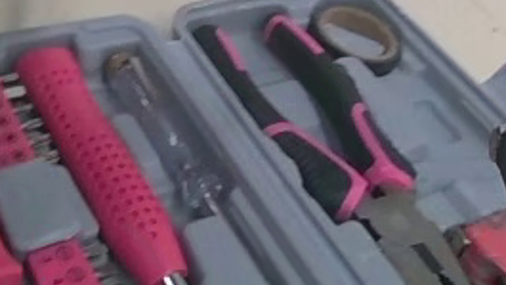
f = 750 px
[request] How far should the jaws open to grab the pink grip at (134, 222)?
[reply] ~0.020 m
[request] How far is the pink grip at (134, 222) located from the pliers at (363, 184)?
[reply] ~0.087 m
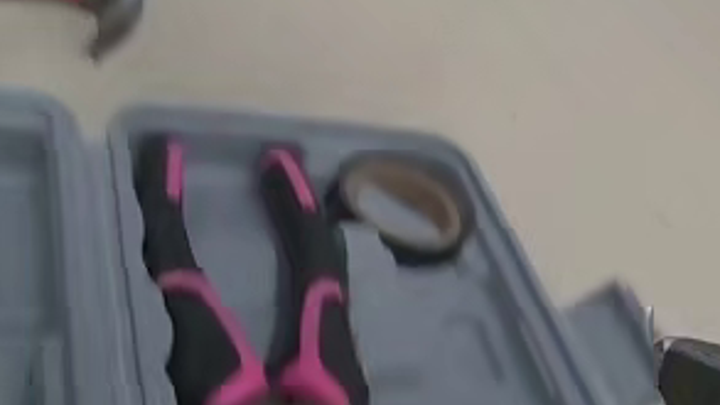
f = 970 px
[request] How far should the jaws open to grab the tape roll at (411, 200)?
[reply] ~0.045 m
